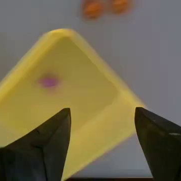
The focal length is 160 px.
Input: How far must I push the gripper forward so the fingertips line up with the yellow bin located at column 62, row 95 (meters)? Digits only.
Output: 0.108
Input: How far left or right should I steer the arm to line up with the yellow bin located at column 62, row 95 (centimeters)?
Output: 4.3 left
